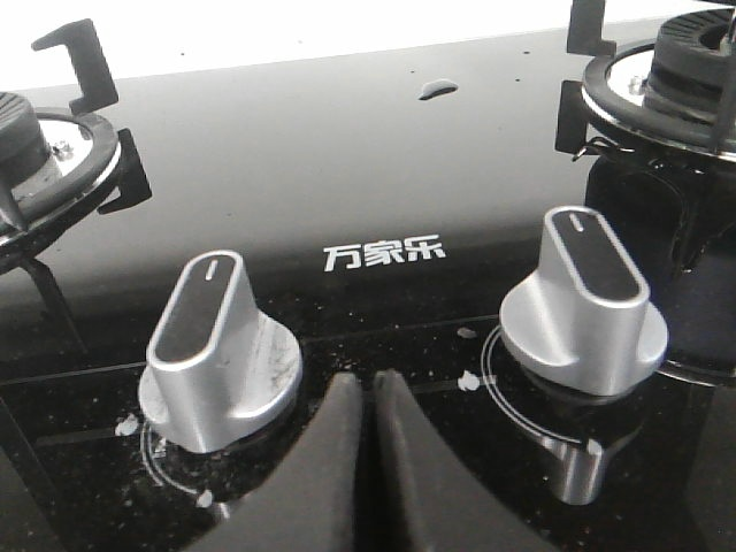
The z-distance from the camera to point (5, 110) is 290 mm.
Straight-line distance, point (351, 320) to point (354, 498): 120 mm.
Depth comparison of point (354, 498) and point (614, 55): the farther is point (614, 55).
